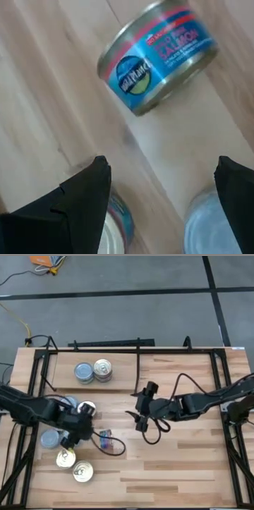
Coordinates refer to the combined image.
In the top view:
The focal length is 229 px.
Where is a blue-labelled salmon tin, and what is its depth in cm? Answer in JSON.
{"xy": [156, 56], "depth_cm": 13.6}
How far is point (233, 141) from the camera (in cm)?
20.4
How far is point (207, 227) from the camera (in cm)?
18.0
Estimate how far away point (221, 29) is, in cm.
20.5
